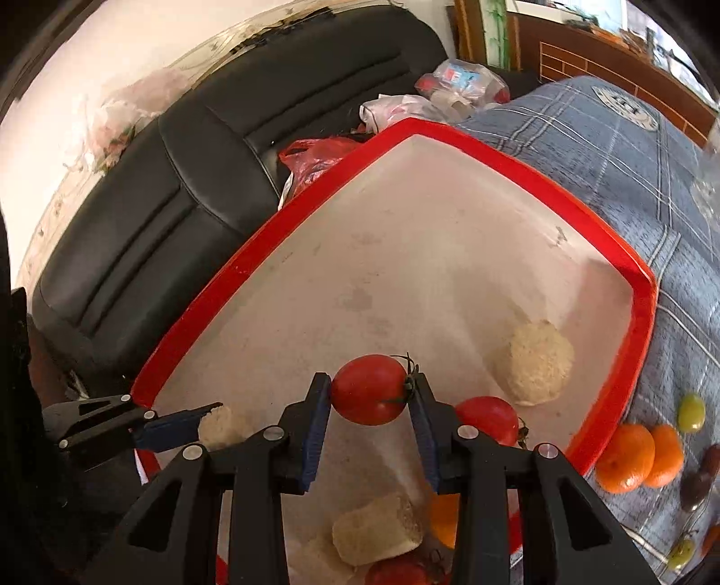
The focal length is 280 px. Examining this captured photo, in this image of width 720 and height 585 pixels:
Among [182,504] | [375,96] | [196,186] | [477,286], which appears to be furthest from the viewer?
[375,96]

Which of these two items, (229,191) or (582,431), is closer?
(582,431)

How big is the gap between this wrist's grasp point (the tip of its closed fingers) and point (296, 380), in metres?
0.041

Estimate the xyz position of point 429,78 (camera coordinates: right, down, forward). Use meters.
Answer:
(0.192, -0.706, 0.612)

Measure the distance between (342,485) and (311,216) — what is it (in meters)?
0.157

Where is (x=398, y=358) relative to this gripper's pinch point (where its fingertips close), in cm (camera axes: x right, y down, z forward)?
(1.5, -1.2, 0.8)

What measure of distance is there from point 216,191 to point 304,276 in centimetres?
65.2

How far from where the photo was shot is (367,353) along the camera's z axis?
0.462ft

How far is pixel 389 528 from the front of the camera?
8.8cm

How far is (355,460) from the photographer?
12.2 cm

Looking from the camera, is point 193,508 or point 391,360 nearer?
point 193,508

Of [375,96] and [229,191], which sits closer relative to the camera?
[229,191]

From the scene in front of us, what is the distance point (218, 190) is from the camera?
617 millimetres

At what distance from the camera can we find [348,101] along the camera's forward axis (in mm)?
667

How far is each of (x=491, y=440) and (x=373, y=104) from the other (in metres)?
0.796

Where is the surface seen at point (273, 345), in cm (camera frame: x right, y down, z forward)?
(-5.4, 2.1, 15.3)

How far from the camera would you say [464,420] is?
107 mm

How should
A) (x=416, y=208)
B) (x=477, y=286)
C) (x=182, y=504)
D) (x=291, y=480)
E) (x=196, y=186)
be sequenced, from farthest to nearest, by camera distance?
1. (x=196, y=186)
2. (x=416, y=208)
3. (x=477, y=286)
4. (x=291, y=480)
5. (x=182, y=504)

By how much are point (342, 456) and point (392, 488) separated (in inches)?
1.17

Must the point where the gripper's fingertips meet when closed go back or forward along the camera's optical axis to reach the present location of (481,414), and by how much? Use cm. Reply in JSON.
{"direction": "back", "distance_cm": 2.5}

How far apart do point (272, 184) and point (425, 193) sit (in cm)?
65.7

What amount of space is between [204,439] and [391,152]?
0.212 m

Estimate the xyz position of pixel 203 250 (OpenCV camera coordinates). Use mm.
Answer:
(-462, -165, 672)

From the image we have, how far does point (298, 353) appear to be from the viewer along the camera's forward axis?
0.486 ft

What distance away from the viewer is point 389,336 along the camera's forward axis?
0.141 m

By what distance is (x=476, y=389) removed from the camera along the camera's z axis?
0.123m

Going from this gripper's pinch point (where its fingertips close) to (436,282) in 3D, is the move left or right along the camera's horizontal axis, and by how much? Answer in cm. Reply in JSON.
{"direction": "right", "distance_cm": 3.7}
